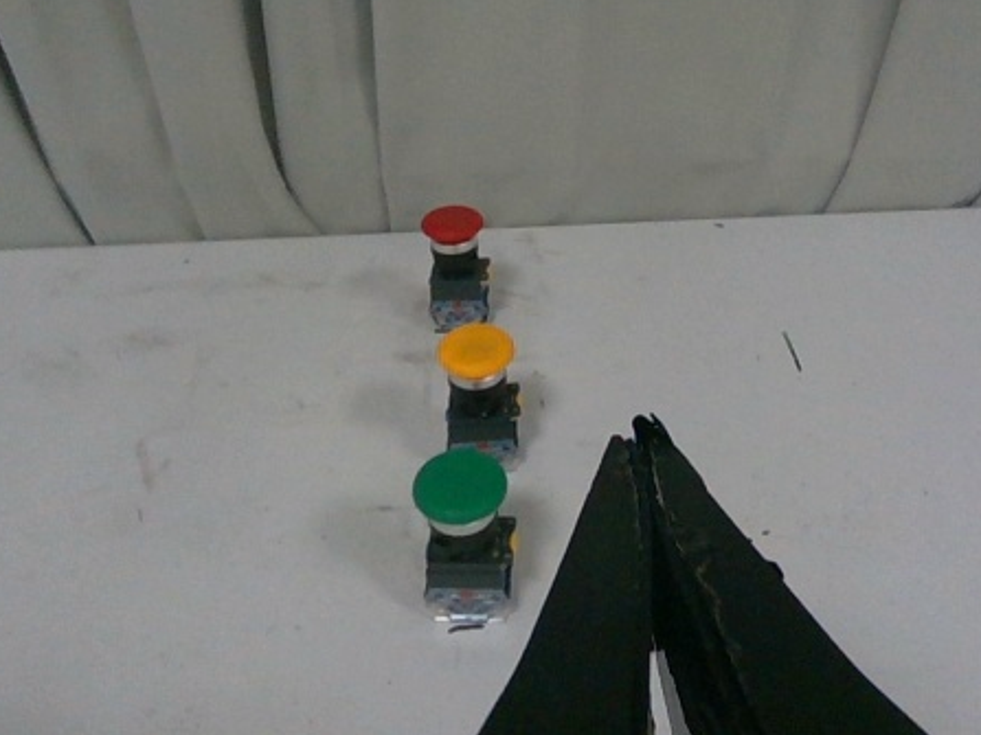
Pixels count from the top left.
Could a parallel gripper set to 1.7 centimetres close around the yellow button at pixel (475, 354)? Reply YES or NO.
=> NO
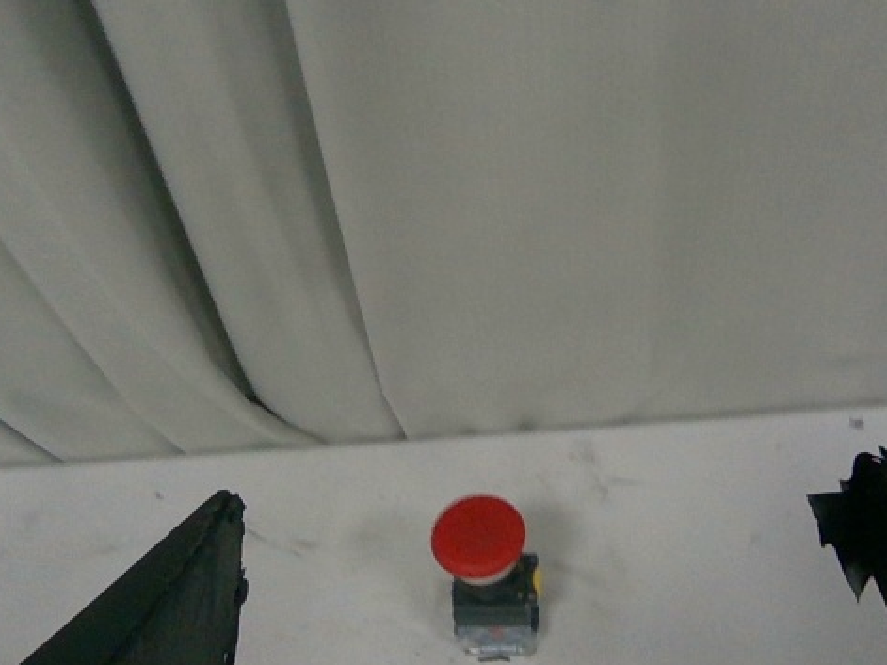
Could a parallel gripper set to 2 centimetres close around the red-capped button? Reply YES or NO.
=> NO
